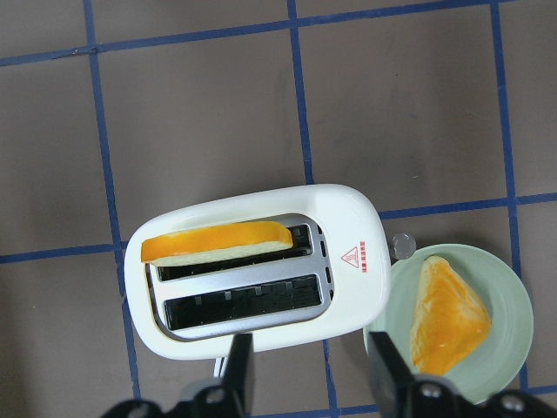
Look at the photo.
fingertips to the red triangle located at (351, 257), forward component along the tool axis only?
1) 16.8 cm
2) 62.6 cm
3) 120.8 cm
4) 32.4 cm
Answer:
1
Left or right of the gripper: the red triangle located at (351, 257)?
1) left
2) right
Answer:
2
